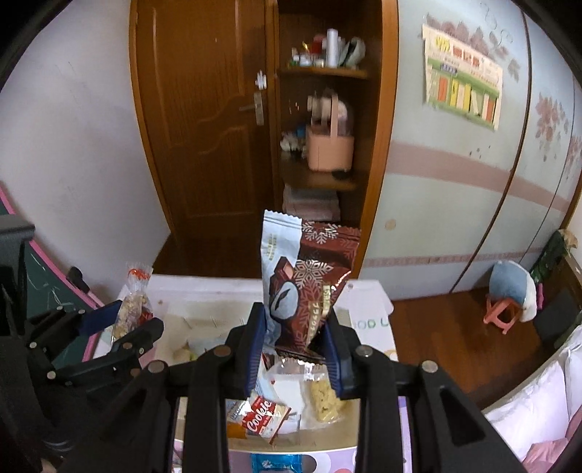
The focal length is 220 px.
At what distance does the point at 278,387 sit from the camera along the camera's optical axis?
32.3 centimetres

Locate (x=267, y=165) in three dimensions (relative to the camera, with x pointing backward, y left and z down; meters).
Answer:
(-1.304, 0.150, -0.526)

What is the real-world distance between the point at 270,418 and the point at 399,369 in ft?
0.924

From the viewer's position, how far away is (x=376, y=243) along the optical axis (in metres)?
0.903

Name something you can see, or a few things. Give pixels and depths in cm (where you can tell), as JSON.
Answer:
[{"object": "white tray", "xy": [367, 320], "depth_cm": 41.8}, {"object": "Cookie pack", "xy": [260, 420], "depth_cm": 24.8}, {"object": "yellow crisp bag", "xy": [324, 398], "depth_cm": 28.3}, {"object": "blue wrapped snack", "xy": [276, 464]}]

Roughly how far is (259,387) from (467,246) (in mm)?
1196

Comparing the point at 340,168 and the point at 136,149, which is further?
the point at 136,149

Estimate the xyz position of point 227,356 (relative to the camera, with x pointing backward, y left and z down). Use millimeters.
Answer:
(-74, 24, 40)

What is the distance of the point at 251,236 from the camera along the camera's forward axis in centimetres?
166.3

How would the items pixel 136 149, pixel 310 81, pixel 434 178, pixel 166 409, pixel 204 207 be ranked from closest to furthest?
pixel 166 409 < pixel 434 178 < pixel 310 81 < pixel 136 149 < pixel 204 207

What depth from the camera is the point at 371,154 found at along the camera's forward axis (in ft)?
2.079

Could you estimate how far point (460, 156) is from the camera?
0.606 metres

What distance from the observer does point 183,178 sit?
133.4cm

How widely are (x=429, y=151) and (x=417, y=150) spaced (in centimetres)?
5.2

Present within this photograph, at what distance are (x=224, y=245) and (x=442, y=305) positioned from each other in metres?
1.581

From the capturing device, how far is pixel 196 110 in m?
1.031

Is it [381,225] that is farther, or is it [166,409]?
[381,225]

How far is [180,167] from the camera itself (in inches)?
50.33
